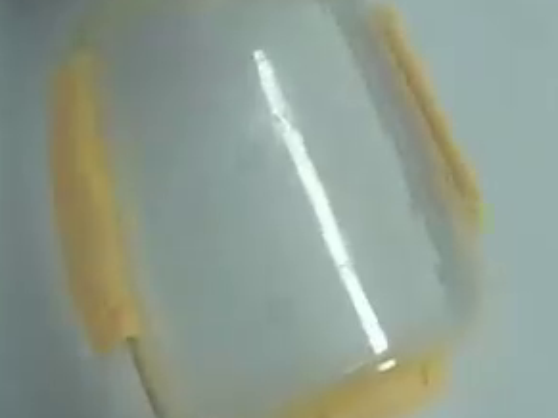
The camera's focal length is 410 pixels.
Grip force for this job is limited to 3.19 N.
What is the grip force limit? 3.19 N
For this image, determine the depth of pixel (146, 259). In inches, please. About 5.4 inches.
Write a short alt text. A blurry close-up of a clear, box-like object with yellow-orange edge pieces and a bright glare streak.
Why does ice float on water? Ice is less dense than liquid water because water expands as it freezes.
If I'm looking through this camera, how far away is the box at (269, 169)? In inches, please. About 6.1 inches.
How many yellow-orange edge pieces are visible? Three
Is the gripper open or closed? Can't tell, no gripper clearly visible
How much greater is the camera distance to pixel (227, 41) than to pixel (472, 415)? In inches, please. About 1.4 inches.
